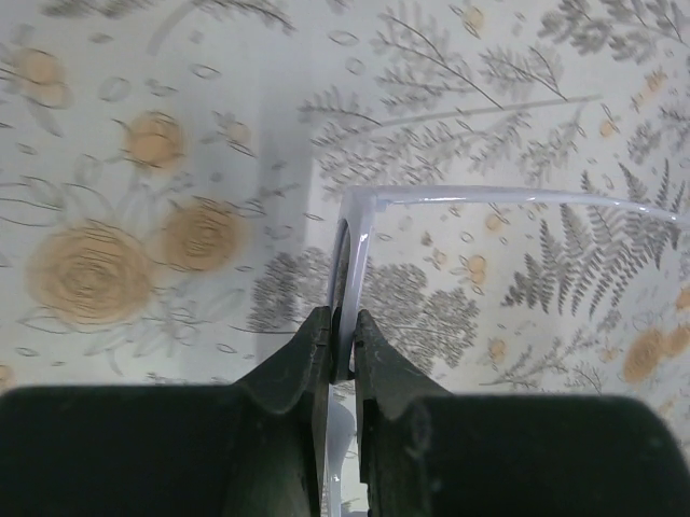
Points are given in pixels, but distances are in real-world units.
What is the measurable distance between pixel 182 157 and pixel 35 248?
0.060m

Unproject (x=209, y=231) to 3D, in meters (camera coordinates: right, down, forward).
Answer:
(-0.054, -0.012, 0.167)

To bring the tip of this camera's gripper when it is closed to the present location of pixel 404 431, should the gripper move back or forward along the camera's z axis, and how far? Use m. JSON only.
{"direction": "back", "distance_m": 0.106}

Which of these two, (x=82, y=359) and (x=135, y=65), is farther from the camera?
(x=82, y=359)

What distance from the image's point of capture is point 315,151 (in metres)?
0.174

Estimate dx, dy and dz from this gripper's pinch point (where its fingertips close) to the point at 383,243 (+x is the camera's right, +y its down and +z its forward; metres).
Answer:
(0.019, -0.028, 0.050)

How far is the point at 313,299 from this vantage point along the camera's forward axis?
193 mm

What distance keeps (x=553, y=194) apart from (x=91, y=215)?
220 mm

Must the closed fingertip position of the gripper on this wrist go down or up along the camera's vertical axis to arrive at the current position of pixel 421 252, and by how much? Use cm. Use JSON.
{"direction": "up", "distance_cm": 2.4}

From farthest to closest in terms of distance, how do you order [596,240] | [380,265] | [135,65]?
[596,240]
[380,265]
[135,65]

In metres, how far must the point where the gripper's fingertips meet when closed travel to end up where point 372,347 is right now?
0.046

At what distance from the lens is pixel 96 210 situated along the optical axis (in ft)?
0.491

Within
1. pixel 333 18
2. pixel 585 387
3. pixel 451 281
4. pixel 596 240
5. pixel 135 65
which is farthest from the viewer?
pixel 585 387

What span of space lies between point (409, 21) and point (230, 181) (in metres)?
0.100

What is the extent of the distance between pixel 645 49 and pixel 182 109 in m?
0.245

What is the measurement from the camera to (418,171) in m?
0.196

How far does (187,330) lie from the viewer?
0.175 metres

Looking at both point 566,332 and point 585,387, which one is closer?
point 566,332

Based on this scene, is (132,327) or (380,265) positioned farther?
(380,265)

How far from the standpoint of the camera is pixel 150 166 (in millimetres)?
152

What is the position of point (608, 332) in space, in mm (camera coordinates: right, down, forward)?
(183, 49, 291)

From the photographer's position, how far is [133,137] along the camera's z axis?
0.484 feet

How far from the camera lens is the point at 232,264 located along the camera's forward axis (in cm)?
17.4

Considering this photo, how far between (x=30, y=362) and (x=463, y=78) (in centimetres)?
21.3

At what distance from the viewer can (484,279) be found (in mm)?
231

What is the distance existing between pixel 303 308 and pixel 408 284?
0.181 ft

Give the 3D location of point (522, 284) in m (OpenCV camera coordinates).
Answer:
(0.103, 0.013, 0.244)
